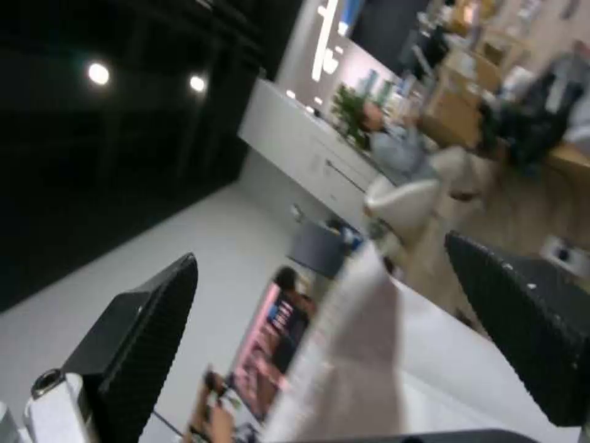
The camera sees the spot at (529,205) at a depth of 1737 mm.
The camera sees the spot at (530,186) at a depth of 1794 mm.
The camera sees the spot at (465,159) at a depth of 2114 mm.
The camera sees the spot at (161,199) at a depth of 4660 mm.
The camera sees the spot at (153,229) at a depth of 4217 mm.
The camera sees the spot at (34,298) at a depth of 2800 mm.
